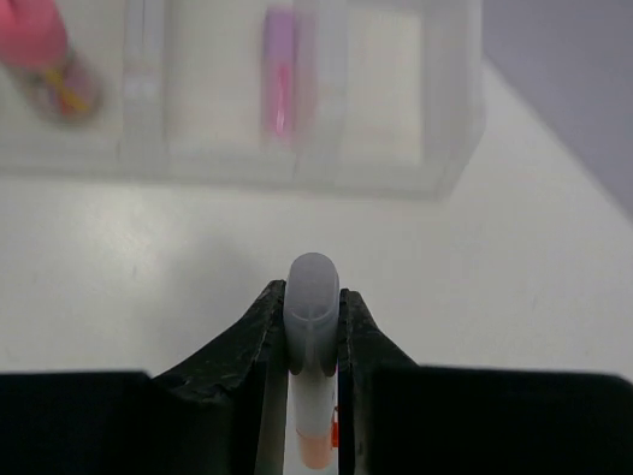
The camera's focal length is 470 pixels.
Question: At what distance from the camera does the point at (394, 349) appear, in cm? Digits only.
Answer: 9

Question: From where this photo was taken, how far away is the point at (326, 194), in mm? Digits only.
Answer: 392

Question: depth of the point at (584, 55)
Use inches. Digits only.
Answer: 15

